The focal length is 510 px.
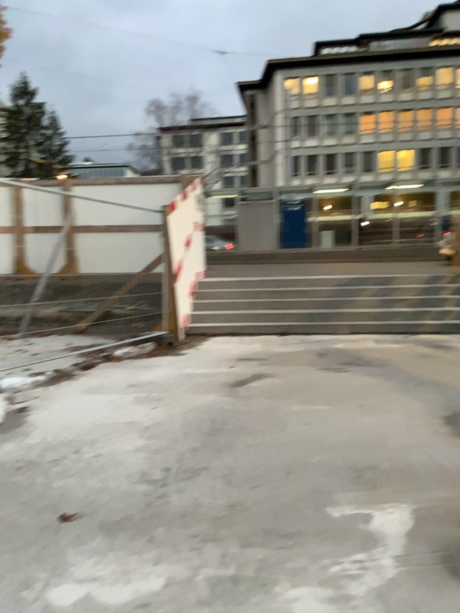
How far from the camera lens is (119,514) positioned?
2742mm

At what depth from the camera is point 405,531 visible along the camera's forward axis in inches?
98.5

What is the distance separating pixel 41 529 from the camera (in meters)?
2.63

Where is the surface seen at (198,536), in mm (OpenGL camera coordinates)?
(-149, -1173, -2523)

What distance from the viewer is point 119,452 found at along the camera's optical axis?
3512mm

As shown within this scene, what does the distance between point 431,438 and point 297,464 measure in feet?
3.41

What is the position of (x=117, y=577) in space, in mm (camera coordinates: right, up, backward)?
(-490, -1219, -2236)

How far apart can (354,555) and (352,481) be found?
27.9 inches

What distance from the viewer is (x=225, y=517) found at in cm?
269

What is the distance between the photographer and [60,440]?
3.75m

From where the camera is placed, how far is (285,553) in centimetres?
237

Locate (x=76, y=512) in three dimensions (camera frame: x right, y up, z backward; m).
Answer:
(-0.83, -1.16, -2.78)

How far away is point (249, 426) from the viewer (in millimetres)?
3908

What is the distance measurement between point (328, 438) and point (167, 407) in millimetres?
1442

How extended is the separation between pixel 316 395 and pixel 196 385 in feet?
3.85

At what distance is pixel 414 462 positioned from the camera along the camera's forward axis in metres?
3.23
